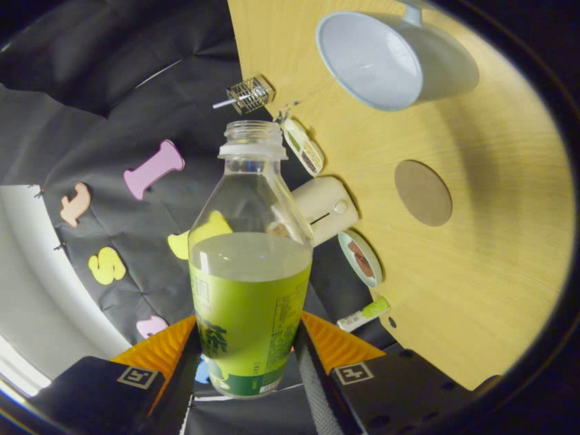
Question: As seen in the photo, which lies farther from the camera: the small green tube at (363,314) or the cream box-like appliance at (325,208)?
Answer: The small green tube

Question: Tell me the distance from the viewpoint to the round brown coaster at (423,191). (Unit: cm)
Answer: 30.7 cm

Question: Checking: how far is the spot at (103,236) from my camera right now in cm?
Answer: 75.9 cm

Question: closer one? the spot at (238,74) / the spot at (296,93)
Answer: The spot at (296,93)

